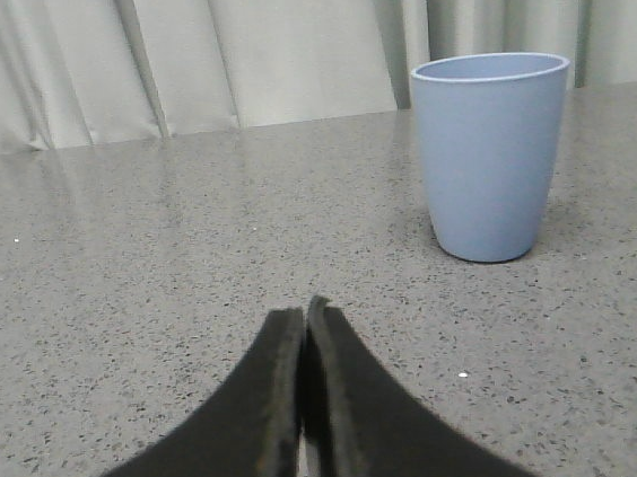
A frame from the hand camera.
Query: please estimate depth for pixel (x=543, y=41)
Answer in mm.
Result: 656
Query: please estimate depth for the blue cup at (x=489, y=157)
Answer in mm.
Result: 276
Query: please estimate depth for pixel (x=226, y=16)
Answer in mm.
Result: 627
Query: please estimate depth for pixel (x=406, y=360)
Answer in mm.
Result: 246
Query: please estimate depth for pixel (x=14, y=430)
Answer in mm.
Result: 231
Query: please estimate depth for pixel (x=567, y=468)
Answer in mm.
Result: 189
